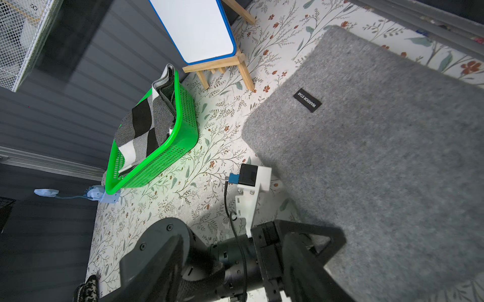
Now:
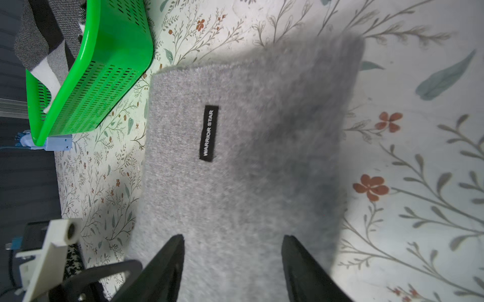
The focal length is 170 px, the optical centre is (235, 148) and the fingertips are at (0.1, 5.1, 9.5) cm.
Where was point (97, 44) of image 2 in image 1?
[174, 137]
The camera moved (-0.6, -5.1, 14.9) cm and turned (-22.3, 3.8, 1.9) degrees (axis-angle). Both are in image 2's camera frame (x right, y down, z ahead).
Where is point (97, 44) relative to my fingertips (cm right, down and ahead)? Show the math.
Same point in image 1: (174, 137)
Lens distortion: small
Without the rotation = (174, 137) rotated by (22.3, -3.8, -1.9) degrees = (152, 66)
Shift in x = 152 - 97 = 55 px
Pixels from centre = 152 - 235 = -83 px
Depth = (focal length * move right - pixels from centre * move ahead) / shift = (170 * (-0.6) - (-83) * 14.9) / 55 = (-102 - (-1236.7)) / 55 = 1134.7 / 55 = 20.6 cm
Right of the camera ≈ -16.8 cm
Down from the camera ≈ -11.8 cm
Offset = (right, down, depth) - fingertips = (-16.8, -11.8, 20.6) - (0.1, 5.1, 9.5) = (-16.9, -16.9, 11.1) cm
If I closed now, would that point be between the fingertips? no
